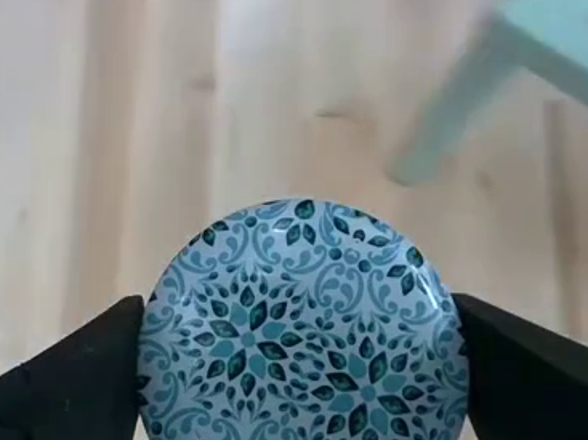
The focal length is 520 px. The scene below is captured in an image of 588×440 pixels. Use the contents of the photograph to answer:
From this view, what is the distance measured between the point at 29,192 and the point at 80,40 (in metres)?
0.091

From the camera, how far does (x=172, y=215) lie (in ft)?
0.874

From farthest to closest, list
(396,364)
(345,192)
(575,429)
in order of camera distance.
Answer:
(345,192) > (396,364) > (575,429)

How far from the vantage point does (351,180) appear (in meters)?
0.274

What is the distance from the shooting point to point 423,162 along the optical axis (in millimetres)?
252

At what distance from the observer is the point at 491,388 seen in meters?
0.090

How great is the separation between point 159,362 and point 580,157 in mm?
264

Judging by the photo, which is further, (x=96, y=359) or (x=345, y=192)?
(x=345, y=192)

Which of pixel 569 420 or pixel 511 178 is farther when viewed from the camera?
pixel 511 178

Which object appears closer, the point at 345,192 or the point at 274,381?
the point at 274,381

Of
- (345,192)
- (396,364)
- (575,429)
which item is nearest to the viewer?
(575,429)

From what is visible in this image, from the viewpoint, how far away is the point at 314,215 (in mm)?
98

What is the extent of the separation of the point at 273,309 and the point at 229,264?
0.037ft

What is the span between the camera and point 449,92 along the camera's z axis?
18.6 cm

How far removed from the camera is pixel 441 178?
0.905 feet

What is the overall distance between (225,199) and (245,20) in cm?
10.4

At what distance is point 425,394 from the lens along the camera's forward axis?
90mm

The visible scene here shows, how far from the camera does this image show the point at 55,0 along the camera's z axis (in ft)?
0.959

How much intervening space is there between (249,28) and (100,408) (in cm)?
25.5

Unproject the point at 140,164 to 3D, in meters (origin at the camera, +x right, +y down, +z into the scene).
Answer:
(-0.082, -0.030, 0.272)

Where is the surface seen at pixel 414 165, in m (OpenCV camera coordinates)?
(0.058, -0.026, 0.258)

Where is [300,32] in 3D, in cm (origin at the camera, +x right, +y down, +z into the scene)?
(0.3, -10.4, 29.2)
